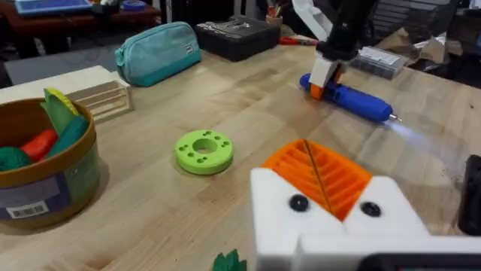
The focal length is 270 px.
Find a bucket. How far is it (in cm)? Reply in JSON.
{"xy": [47, 188], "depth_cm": 27.3}
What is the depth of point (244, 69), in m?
0.712
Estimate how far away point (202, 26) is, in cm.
77.0
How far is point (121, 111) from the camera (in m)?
0.497
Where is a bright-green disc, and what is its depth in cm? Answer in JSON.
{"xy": [204, 150], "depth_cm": 43.7}
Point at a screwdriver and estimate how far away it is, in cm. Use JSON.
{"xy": [364, 105], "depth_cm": 54.1}
